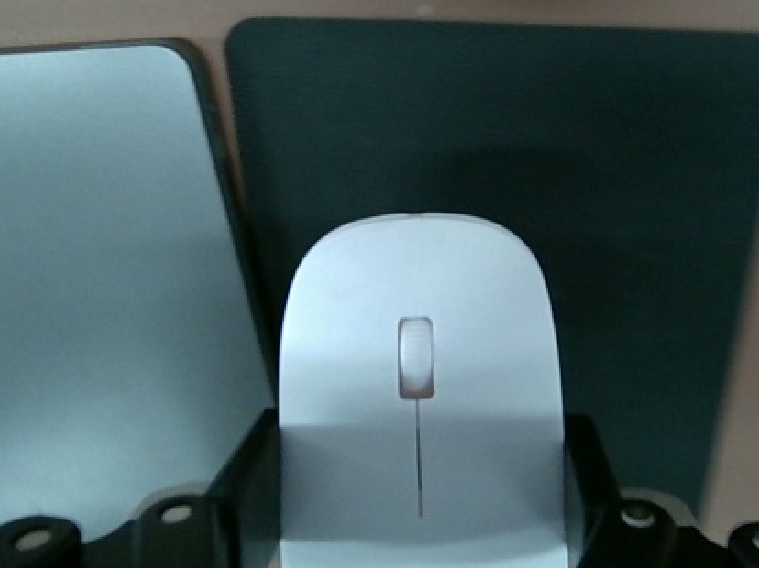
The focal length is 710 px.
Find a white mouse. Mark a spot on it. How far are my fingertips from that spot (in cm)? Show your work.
Where the fingertips would meet: pixel (424, 446), depth ≈ 16.4 cm
White mouse: pixel (424, 473), depth ≈ 14.1 cm
Ahead = object depth − fingertip depth = 14.1 − 16.4 = -2.3 cm
Right of the fingertips ≈ 0.1 cm
Down from the fingertips ≈ -0.3 cm
Straight-line distance = √(ahead² + right² + down²) = √((-2.3)² + 0.1² + (-0.3)²) = 2.3 cm
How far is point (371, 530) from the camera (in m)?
0.140
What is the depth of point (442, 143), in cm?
21.5
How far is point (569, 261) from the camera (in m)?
0.228
